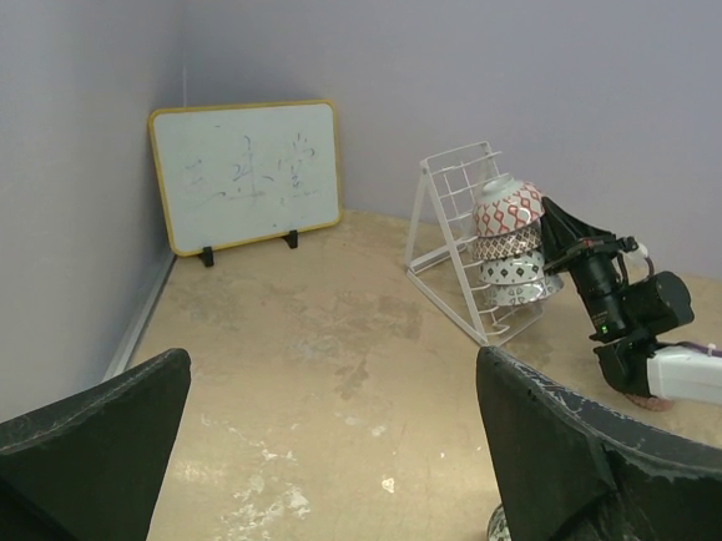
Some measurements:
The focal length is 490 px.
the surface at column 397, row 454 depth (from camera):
606 mm
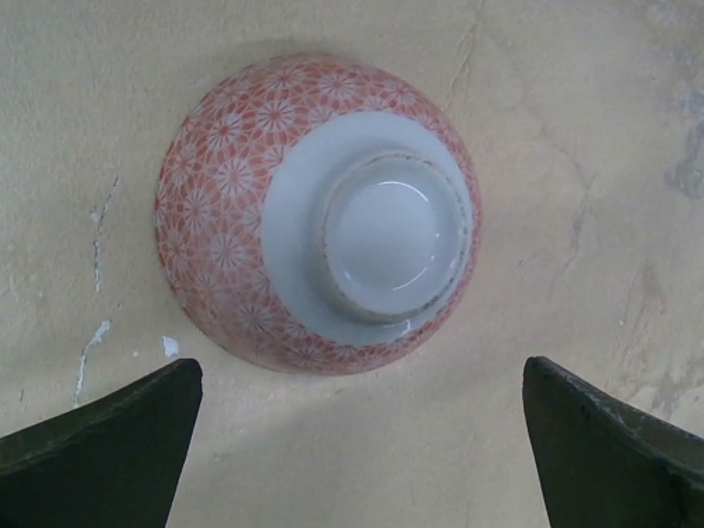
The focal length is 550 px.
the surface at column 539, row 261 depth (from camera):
249 mm
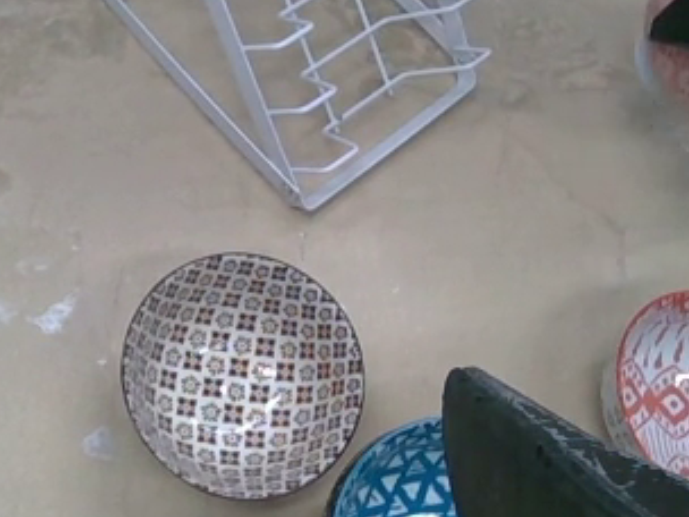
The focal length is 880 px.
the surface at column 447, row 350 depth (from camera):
511 mm
